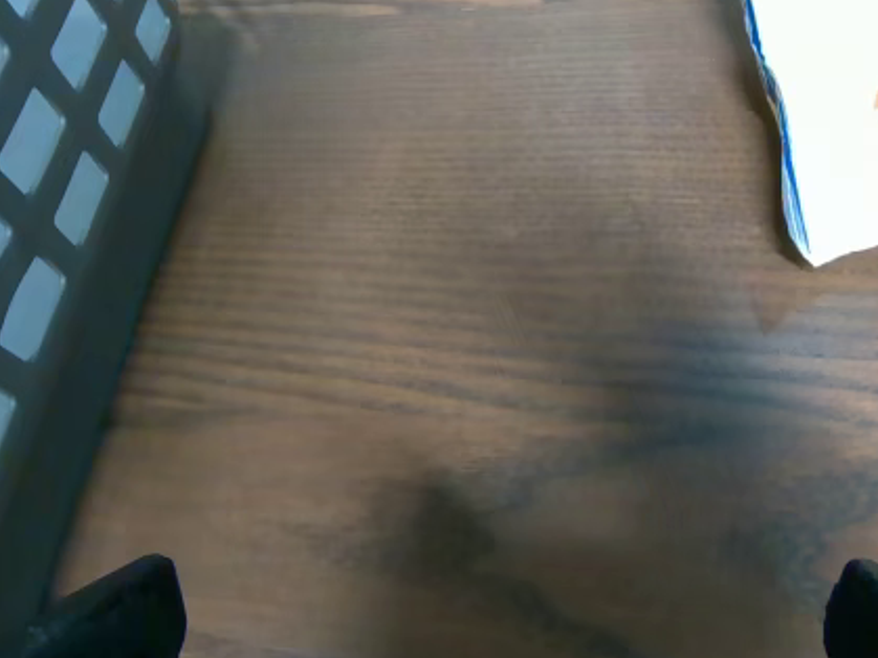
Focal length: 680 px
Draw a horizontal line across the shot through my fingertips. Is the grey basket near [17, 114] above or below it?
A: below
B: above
B
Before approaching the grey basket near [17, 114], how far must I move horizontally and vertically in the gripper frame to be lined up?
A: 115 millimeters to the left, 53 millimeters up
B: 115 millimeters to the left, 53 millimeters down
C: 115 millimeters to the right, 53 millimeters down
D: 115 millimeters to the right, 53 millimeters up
A
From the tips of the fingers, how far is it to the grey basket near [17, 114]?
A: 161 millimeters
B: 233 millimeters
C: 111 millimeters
A
